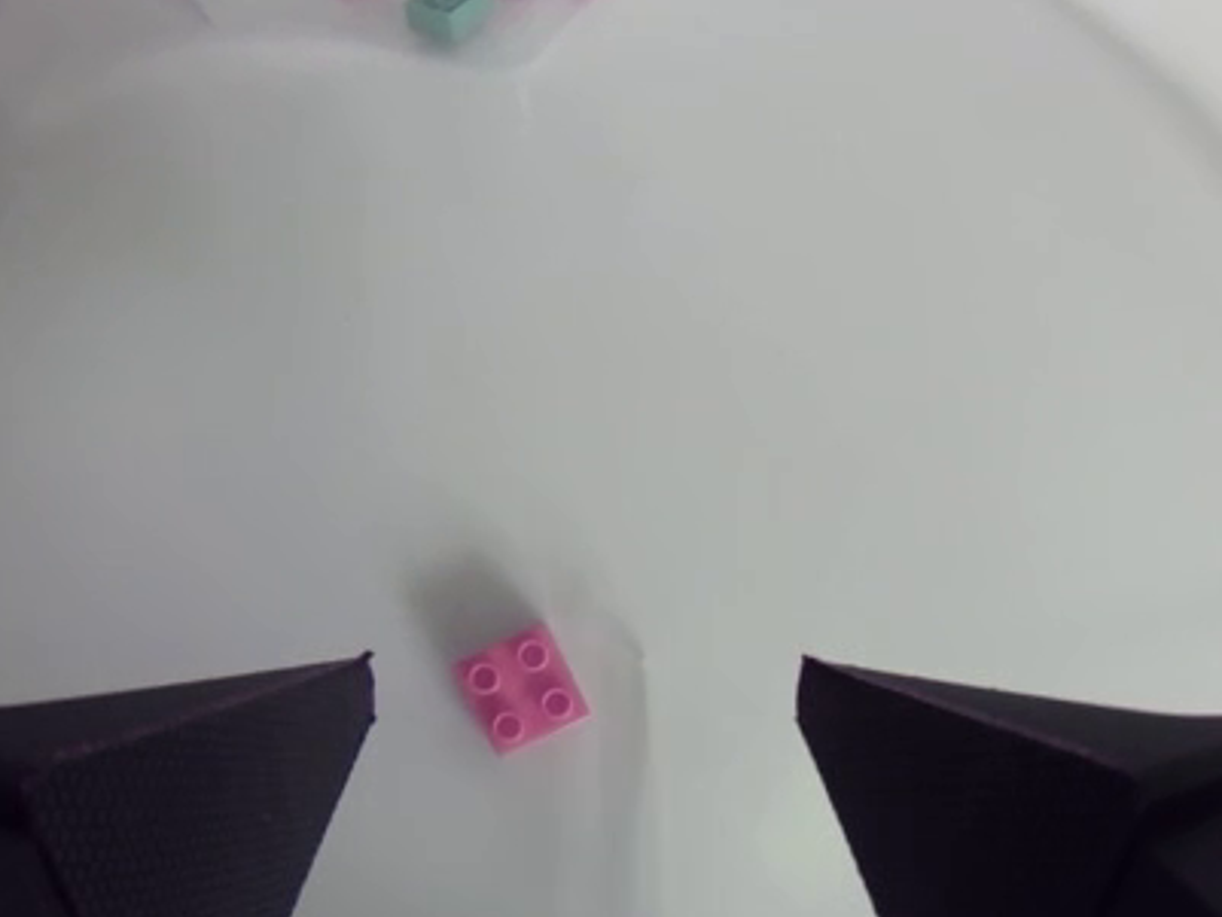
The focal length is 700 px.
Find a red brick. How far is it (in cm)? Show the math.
Pixel: (522, 686)
Edges: (497, 642), (543, 739)
Size in pixels = √((543 − 497)² + (739 − 642)²) = 107 px
Actual size ≈ 3.3 cm
Depth = focal length × actual size ÷ size in pixels = 700 × 3.3 ÷ 107 = 21.6 cm
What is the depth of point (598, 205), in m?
0.265
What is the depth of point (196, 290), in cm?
25.3
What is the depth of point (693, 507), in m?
0.234
